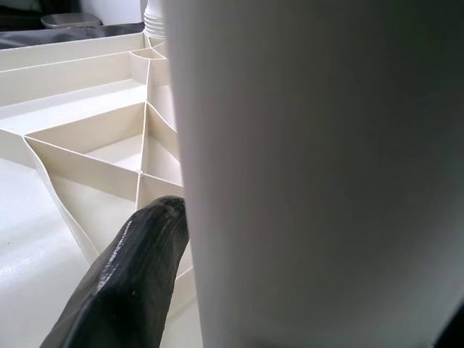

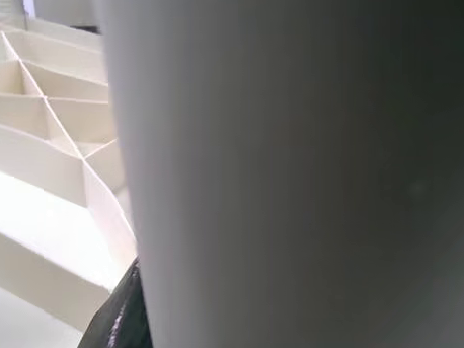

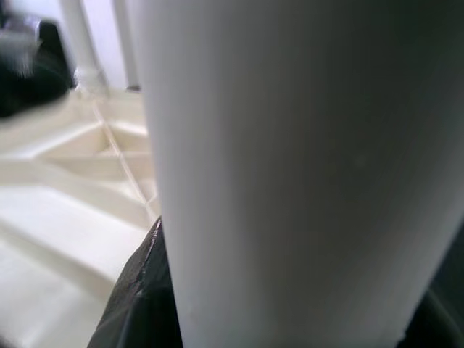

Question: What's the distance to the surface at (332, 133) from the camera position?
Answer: 4.4cm

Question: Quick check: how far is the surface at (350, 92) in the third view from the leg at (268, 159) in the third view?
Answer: 1.5cm

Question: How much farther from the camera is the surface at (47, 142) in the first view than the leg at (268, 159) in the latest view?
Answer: 14.9cm

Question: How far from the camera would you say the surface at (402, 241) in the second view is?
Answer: 4.7cm

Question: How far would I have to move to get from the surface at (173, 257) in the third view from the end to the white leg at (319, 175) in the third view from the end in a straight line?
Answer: 4.3cm

